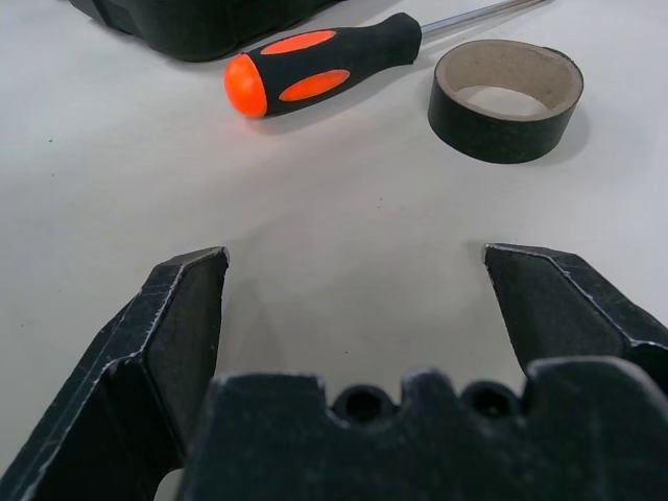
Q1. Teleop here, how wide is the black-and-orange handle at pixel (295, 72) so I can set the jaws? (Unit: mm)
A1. About 23 mm

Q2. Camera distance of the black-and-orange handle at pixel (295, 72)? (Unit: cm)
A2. About 15 cm

